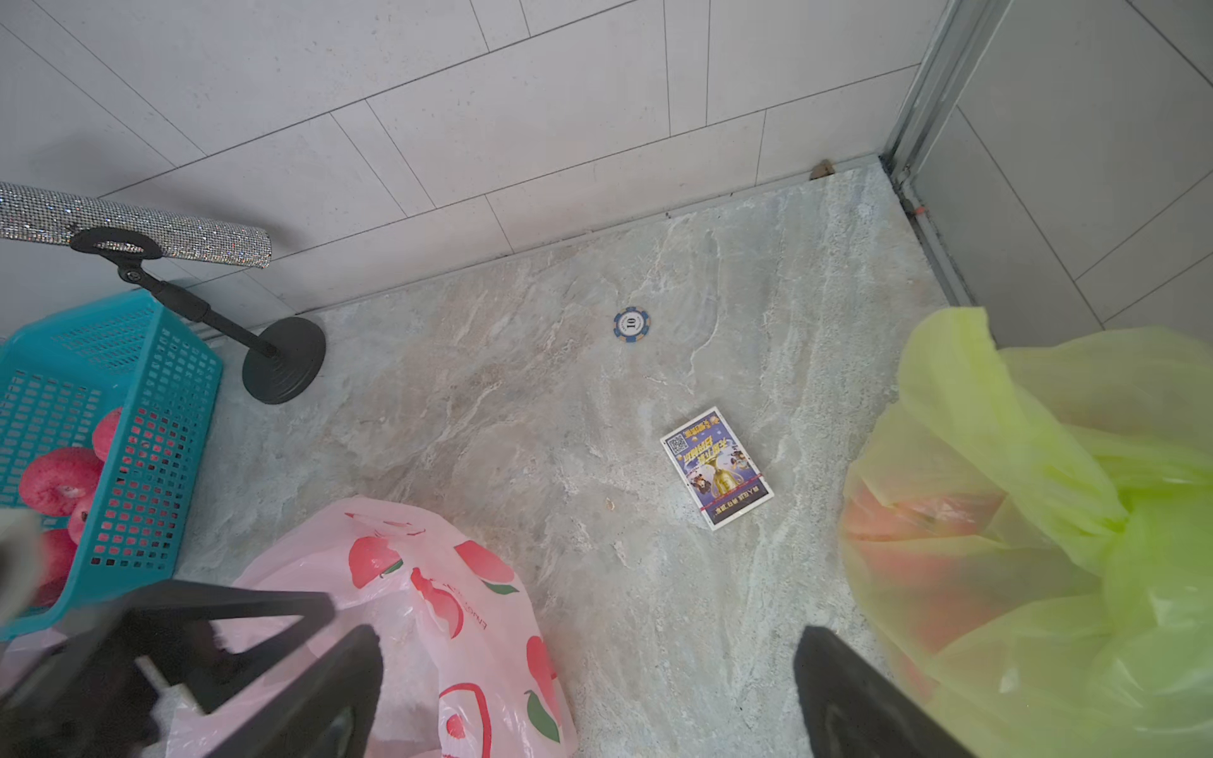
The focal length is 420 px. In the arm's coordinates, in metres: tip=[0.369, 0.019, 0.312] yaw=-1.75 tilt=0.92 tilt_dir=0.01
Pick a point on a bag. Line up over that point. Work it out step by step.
Bag: pixel (1076, 625)
Spot straight below the gripper: (674, 618)
Gap right in the image ≈ 0.171 m
Gap up in the image ≈ 0.003 m
Image right, in the arm's axes = (cos(yaw), sin(yaw)) = (cos(-1.75), sin(-1.75)) = (-0.178, -0.984)
Image up, in the arm's axes = (-sin(yaw), cos(yaw)) = (0.984, -0.178)
Move = gap right × image right + gap up × image up = 0.171 × (-0.178, -0.984) + 0.003 × (0.984, -0.178) = (-0.027, -0.169) m
Goal = tip + move = (0.369, 0.019) + (-0.027, -0.169) = (0.342, -0.150) m
Distance to move = √((-0.027)² + (-0.169)²) = 0.171 m
Lined up already (within 0.02 m)? 0.171 ≥ 0.02, so no
